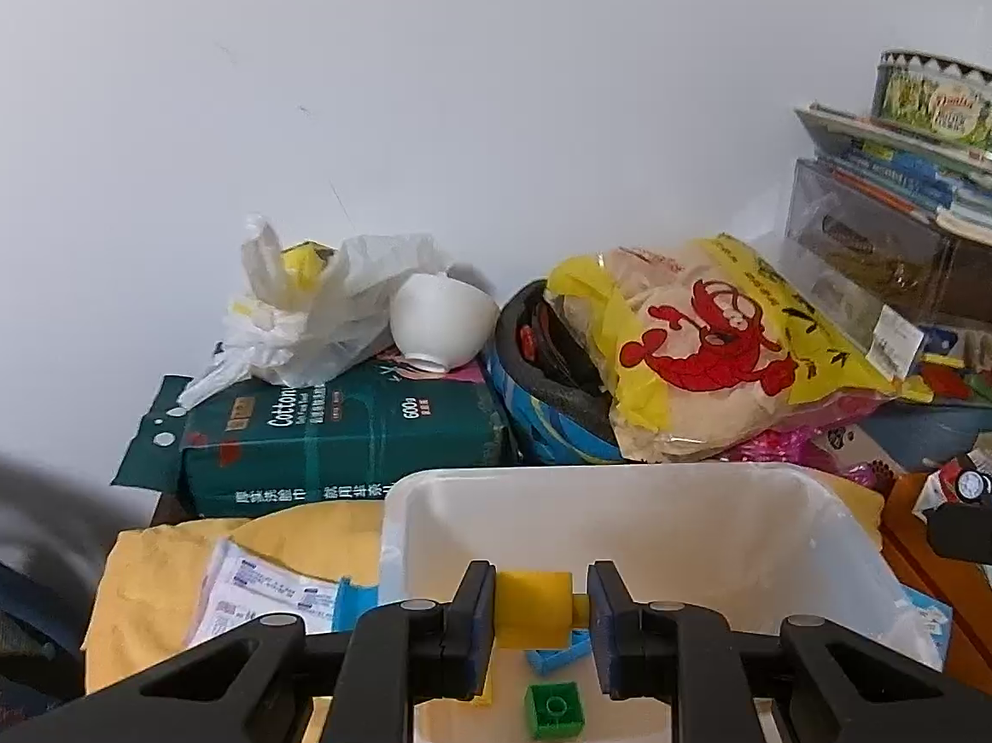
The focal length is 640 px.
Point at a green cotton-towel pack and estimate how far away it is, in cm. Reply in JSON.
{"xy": [346, 426], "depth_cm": 46.4}
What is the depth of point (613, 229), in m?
0.604
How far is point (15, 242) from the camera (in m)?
0.468
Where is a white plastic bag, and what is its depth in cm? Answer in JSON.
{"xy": [312, 315], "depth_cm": 43.7}
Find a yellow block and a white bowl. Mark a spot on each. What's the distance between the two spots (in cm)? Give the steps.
Yellow block: at (538, 609), depth ≈ 13.2 cm
White bowl: at (444, 323), depth ≈ 50.6 cm
Gap in the image plane ≈ 14.7 cm
Depth gap = 50.6 - 13.2 = 37.4 cm
Straight-line distance = sqrt(gap in the image plane^2 + depth gap^2) = sqrt(14.7^2 + 37.4^2) = 40.2 cm
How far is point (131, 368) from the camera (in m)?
0.567
